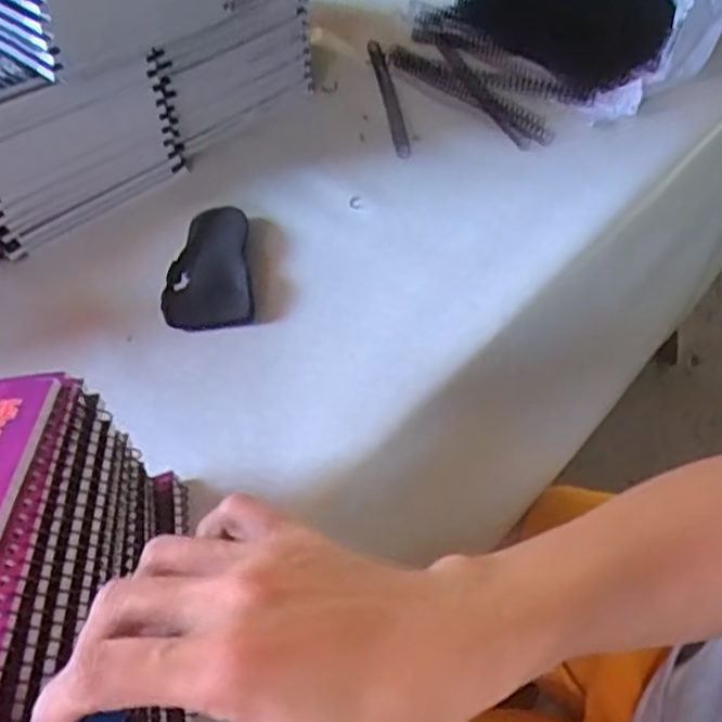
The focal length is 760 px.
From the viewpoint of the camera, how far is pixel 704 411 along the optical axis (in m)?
1.445

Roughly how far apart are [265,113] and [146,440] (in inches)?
13.99

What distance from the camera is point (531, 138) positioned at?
2.058 ft

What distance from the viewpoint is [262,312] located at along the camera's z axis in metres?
0.506

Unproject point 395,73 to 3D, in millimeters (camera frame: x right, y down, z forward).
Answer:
(32, -272, 714)

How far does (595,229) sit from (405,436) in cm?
22.2

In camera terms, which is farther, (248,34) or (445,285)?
(248,34)

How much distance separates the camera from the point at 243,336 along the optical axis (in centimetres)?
49.5

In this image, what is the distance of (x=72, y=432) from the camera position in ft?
1.050

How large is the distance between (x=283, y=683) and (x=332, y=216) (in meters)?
0.422

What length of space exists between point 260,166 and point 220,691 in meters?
0.505

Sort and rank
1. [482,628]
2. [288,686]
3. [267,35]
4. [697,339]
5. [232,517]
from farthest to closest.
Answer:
[697,339] > [267,35] > [232,517] > [482,628] > [288,686]

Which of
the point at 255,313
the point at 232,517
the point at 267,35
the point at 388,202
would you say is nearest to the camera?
the point at 232,517

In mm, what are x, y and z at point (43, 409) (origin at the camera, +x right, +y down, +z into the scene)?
(-132, 20, 316)

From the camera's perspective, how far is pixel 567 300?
0.534 metres

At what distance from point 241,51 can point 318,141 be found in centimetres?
9.7

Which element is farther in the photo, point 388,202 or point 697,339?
point 697,339

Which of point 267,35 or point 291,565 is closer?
point 291,565

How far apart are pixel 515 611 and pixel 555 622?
0.052 feet

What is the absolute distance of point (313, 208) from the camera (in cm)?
59.7

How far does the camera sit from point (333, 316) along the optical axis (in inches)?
19.80

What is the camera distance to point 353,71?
2.382 feet

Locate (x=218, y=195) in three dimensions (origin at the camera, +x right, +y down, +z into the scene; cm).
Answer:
(-11.8, -13.6, 62.3)
